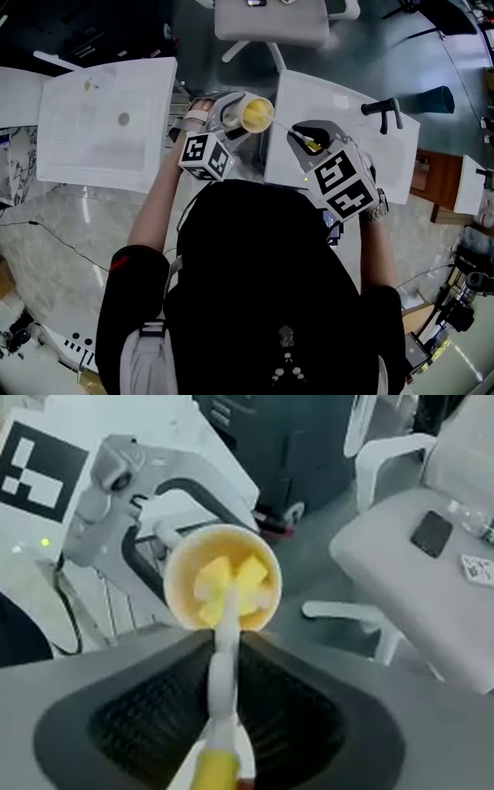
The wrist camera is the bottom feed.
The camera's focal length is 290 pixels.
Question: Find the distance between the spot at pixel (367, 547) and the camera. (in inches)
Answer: 23.0 in

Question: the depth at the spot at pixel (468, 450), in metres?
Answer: 0.568 m

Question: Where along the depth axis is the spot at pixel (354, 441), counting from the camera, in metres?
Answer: 0.997 m

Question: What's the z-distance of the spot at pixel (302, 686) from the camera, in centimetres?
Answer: 7.6 cm

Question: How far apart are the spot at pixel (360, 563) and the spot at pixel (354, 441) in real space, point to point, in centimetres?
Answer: 69.9 cm

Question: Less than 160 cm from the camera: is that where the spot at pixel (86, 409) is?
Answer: Yep

